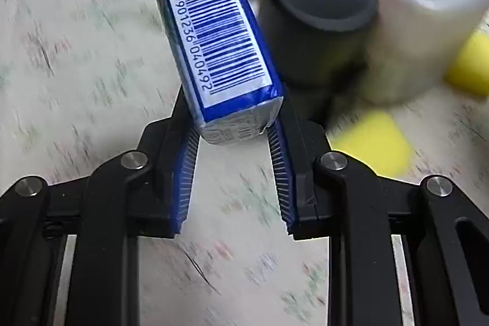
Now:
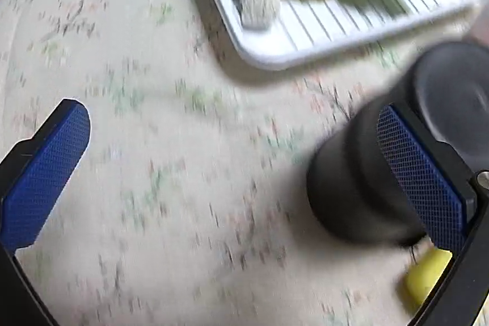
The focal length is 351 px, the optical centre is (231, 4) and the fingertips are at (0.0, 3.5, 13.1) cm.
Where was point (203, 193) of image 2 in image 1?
[154, 81]
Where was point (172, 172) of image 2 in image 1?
[133, 66]
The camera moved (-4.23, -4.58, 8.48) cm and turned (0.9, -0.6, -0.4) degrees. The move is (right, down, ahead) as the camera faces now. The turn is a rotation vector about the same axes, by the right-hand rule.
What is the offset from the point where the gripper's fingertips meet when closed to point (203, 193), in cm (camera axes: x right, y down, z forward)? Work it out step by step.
Same point in image 1: (154, 81)
Lens distortion: too large to triangulate
Depth by eye ≈ 18.2 cm
Right of the camera ≈ -1.6 cm
Down from the camera ≈ 11.0 cm
Offset = (right, down, depth) − fingertips = (-1.6, 11.0, 18.2) − (0.0, 3.5, 13.1) = (-1.6, 7.5, 5.1) cm
Between the fingers? no
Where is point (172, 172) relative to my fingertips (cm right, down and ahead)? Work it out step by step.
Same point in image 1: (133, 66)
Lens distortion: too large to triangulate
Depth by eye ≈ 19.0 cm
Right of the camera ≈ -3.5 cm
Down from the camera ≈ 10.0 cm
Offset = (right, down, depth) − fingertips = (-3.5, 10.0, 19.0) − (0.0, 3.5, 13.1) = (-3.5, 6.5, 5.9) cm
Between the fingers? no
